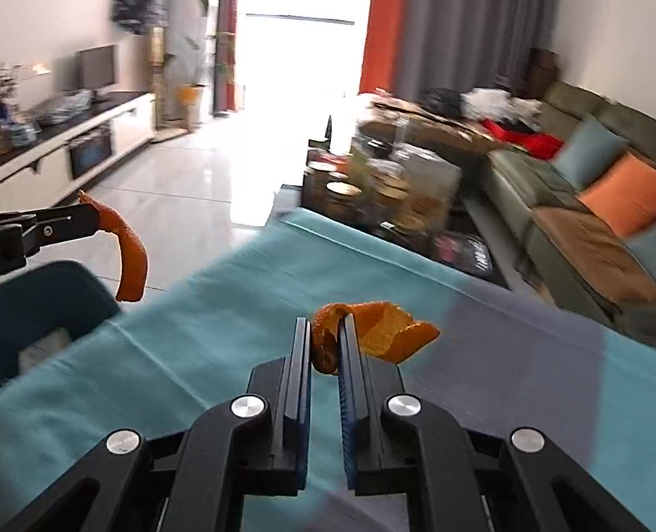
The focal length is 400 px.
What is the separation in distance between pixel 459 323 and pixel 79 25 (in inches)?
114.41

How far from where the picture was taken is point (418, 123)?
1.79m

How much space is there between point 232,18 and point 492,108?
243.2 centimetres

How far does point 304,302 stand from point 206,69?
3.46 metres

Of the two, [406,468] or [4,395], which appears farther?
[4,395]

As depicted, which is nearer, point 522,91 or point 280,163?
point 280,163

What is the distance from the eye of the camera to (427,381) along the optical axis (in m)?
0.31

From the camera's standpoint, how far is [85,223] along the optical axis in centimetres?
18.9

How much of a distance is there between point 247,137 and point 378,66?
1.40 m

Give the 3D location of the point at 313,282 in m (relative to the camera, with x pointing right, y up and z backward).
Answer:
(-0.014, -0.016, -0.392)

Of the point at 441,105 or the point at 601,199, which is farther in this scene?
the point at 441,105

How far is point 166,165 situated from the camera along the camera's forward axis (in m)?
2.54

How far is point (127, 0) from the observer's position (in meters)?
2.28

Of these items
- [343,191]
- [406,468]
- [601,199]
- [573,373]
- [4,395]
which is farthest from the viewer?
[601,199]

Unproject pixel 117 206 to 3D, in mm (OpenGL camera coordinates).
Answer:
(-1152, 307, -1969)

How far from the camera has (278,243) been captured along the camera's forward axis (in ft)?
1.43

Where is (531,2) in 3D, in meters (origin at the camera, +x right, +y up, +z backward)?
(1.956, 2.438, -2.823)

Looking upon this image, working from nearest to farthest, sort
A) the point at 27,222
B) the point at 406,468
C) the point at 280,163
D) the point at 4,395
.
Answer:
the point at 406,468
the point at 27,222
the point at 4,395
the point at 280,163

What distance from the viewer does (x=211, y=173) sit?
2.50m

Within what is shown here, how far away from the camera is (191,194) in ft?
7.25

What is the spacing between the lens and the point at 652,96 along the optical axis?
171.9cm

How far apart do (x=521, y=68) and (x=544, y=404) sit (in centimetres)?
388.7

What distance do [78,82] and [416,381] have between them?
2881mm
